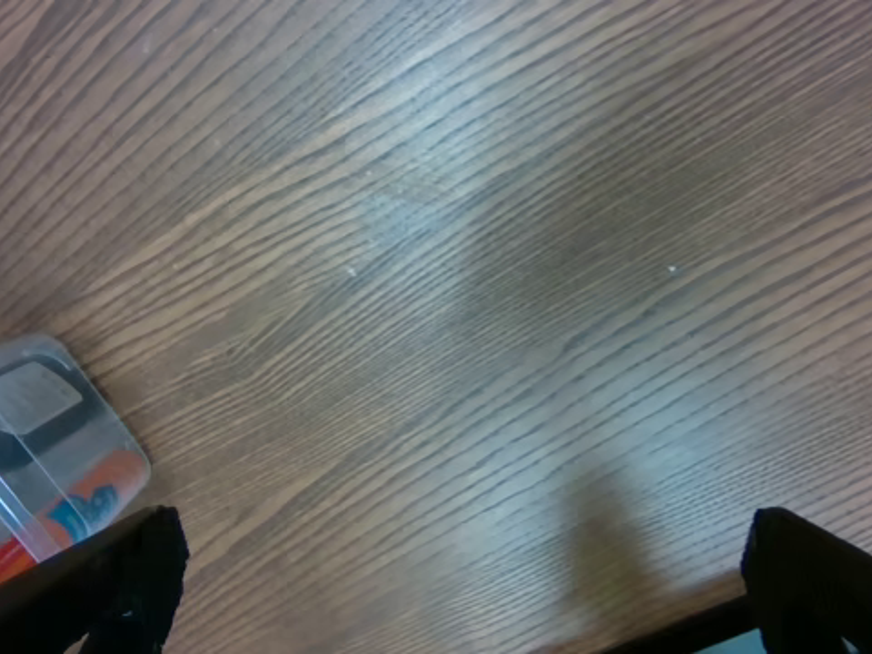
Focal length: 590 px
What's the left-right separation from the fingertips to the container at (x=8, y=407)?
=> 0.23 m left
How far forward is the container at (x=8, y=407), measured from the fingertips along where the gripper points?
=> approximately 0.18 m
